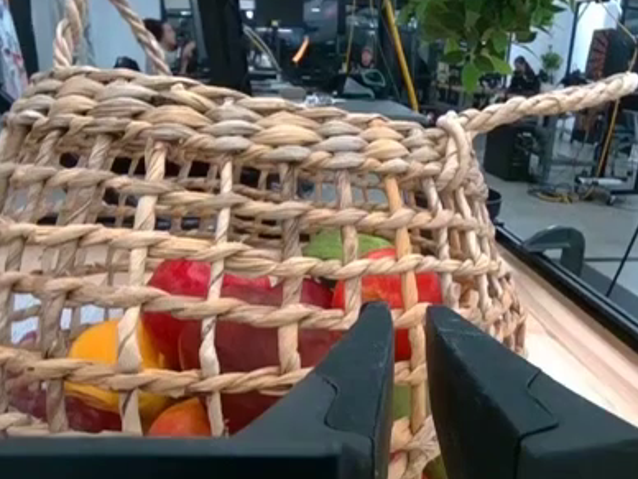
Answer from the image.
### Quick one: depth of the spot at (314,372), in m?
Approximately 0.074 metres

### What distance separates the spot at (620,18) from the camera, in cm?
Approximately 463.4 centimetres

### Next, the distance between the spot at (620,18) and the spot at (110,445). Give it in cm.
Approximately 575.9 centimetres

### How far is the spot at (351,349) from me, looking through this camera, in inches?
Approximately 3.2 inches

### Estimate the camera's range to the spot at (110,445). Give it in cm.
Approximately 3.6 centimetres

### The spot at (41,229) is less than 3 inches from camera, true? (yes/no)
No

